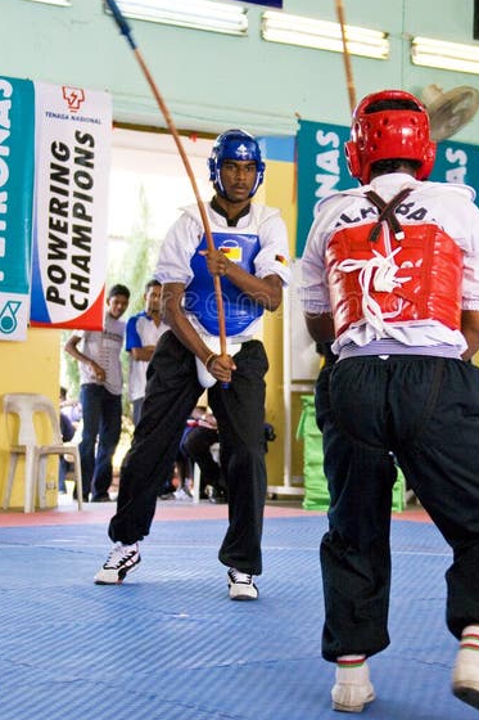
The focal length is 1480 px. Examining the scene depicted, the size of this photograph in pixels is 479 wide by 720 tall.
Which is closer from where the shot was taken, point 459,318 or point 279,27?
point 459,318

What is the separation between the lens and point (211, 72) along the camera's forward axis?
12302 mm

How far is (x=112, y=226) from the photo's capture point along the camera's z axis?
71.1ft

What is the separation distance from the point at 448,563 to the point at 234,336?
201 centimetres

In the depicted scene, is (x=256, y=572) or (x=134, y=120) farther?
(x=134, y=120)

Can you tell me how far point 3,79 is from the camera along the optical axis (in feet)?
36.7

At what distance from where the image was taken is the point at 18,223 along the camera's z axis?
11.2m

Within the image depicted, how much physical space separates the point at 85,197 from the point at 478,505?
27.1 feet

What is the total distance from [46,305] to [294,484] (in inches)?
115

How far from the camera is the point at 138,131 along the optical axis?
1264 centimetres

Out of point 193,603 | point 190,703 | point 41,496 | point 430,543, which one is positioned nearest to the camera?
point 190,703

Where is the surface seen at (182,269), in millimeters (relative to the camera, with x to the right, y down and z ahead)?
(-231, -370, 6031)

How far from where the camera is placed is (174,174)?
52.4 ft

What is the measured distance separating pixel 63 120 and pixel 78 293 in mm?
1356

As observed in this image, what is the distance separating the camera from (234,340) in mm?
6024

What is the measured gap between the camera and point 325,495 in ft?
38.8

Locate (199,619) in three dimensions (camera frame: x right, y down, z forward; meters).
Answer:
(-0.14, 0.91, 5.26)

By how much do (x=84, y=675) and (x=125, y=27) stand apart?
2903 mm

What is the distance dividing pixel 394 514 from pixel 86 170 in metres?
3.60

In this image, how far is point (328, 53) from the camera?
12968 mm

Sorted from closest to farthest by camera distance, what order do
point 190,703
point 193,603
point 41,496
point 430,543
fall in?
point 190,703 → point 193,603 → point 430,543 → point 41,496

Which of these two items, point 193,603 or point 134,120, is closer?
point 193,603

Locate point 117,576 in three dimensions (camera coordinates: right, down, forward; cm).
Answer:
(-50, 89, 617)
